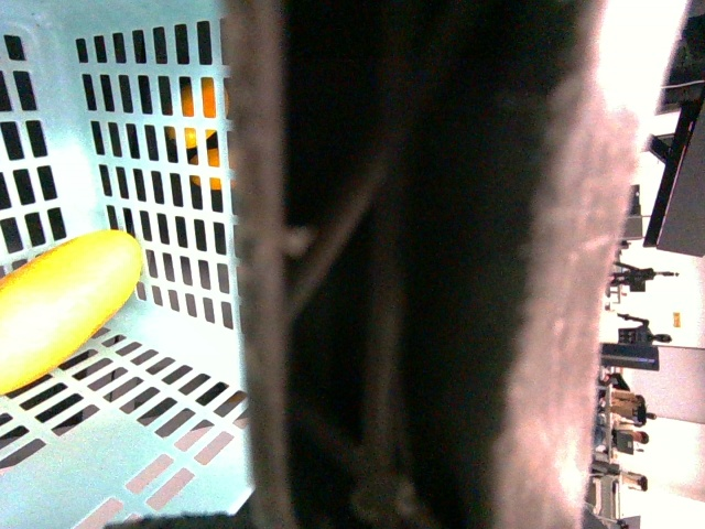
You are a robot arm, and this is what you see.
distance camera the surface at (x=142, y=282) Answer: 22.9 cm
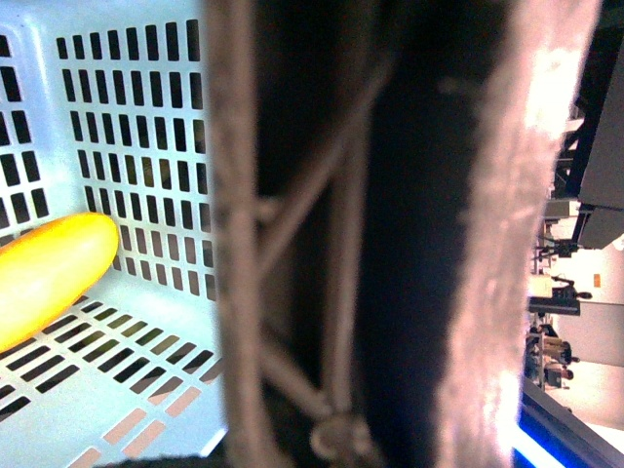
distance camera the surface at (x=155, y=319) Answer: 28.5 cm
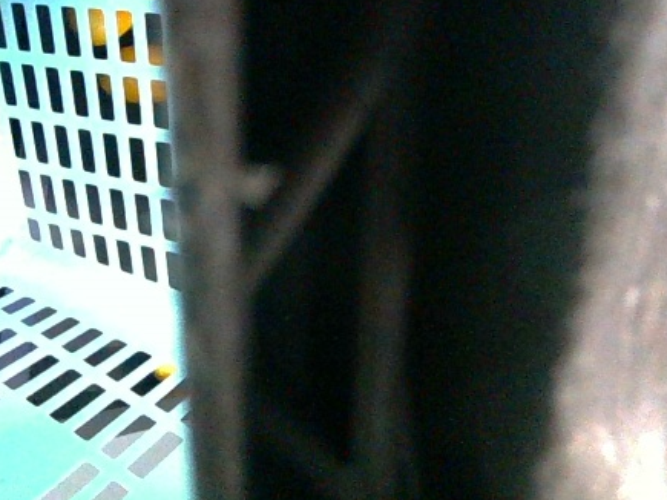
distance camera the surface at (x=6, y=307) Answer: 32.5 cm
